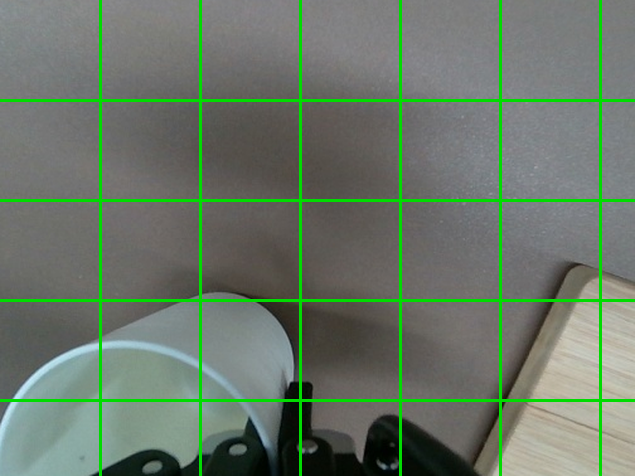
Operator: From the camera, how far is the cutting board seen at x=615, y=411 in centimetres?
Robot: 17.0 centimeters.
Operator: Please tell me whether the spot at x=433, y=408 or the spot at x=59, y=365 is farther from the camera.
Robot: The spot at x=433, y=408.
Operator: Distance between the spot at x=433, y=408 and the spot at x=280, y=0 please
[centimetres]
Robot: 16.3 centimeters.
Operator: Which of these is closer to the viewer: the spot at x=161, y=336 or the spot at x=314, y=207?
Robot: The spot at x=161, y=336.
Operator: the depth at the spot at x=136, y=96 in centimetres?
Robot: 18.1 centimeters.
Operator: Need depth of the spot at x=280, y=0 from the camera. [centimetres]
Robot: 16.9 centimeters.
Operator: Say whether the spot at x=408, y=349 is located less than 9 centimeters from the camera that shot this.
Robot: No.
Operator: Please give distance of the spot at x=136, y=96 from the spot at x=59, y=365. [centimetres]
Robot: 10.3 centimeters.
